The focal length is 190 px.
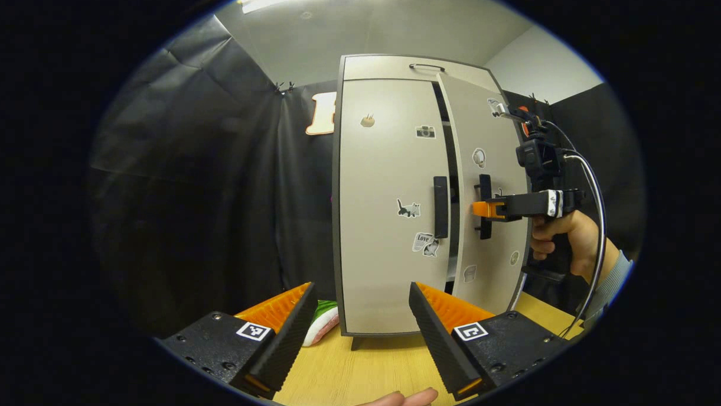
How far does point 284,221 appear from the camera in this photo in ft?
2.734

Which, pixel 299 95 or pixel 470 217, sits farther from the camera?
pixel 299 95

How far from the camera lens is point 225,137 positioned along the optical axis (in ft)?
1.647

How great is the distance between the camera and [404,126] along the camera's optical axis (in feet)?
1.296

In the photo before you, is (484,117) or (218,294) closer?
(484,117)

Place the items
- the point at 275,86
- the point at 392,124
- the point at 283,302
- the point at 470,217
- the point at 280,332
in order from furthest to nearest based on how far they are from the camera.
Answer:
1. the point at 275,86
2. the point at 392,124
3. the point at 470,217
4. the point at 283,302
5. the point at 280,332

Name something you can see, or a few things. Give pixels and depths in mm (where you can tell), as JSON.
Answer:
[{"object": "shoe cabinet", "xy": [388, 223], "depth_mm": 387}, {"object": "wooden counter", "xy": [364, 371]}]

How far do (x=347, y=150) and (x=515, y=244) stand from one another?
1.599ft

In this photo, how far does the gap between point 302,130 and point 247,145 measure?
31.0 cm

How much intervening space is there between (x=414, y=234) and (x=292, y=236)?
0.631 meters

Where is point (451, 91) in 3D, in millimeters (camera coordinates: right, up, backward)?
(210, 293, -328)

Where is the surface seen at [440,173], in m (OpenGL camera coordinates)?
(0.174, 0.073, -0.382)

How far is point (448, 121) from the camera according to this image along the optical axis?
39.0 centimetres

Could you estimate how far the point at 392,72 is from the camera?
0.412m

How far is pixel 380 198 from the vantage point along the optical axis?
39.1 centimetres

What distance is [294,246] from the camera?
0.826 meters

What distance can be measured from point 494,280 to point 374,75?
27.06 inches

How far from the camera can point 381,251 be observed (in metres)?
0.386
